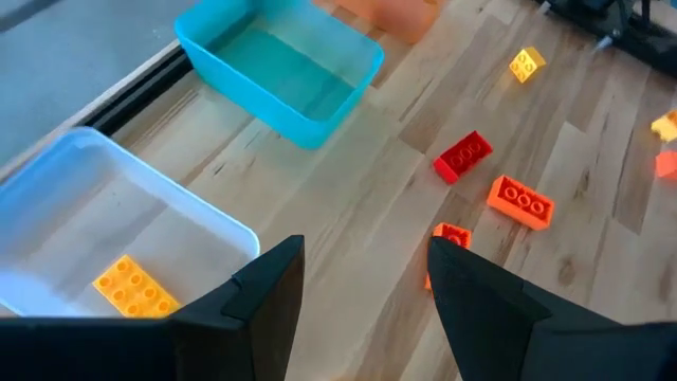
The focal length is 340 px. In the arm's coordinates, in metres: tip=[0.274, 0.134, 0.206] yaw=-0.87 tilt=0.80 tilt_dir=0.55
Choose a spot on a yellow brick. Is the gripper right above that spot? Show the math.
Yellow brick: pixel (133, 286)
Going straight down, the gripper lands at: (316, 318)
Offset right in the image ≈ -0.151 m
Offset up in the image ≈ 0.021 m
Image right, in the arm's axes = (cos(yaw), sin(yaw)) = (cos(-0.87), sin(-0.87)) = (0.645, -0.764)
Image up, in the arm's axes = (-sin(yaw), cos(yaw)) = (0.764, 0.645)
Move = offset right × image right + offset up × image up = -0.151 × (0.645, -0.764) + 0.021 × (0.764, 0.645) = (-0.081, 0.129) m
New position = tip + move = (0.274, 0.134) + (-0.081, 0.129) = (0.193, 0.263) m
Distance to move = √((-0.081)² + 0.129²) = 0.152 m
Lined up (within 0.02 m)? 0.152 ≥ 0.02, so no
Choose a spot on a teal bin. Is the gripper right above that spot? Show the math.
Teal bin: pixel (281, 69)
Going straight down, the gripper lands at: (316, 318)
Offset right in the image ≈ -0.050 m
Offset up in the image ≈ 0.283 m
Image right, in the arm's axes = (cos(yaw), sin(yaw)) = (cos(-0.87), sin(-0.87)) = (0.645, -0.764)
Image up, in the arm's axes = (-sin(yaw), cos(yaw)) = (0.764, 0.645)
Move = offset right × image right + offset up × image up = -0.050 × (0.645, -0.764) + 0.283 × (0.764, 0.645) = (0.184, 0.221) m
New position = tip + move = (0.274, 0.134) + (0.184, 0.221) = (0.458, 0.355) m
Distance to move = √(0.184² + 0.221²) = 0.288 m
Lined up (within 0.02 m)? 0.288 ≥ 0.02, so no
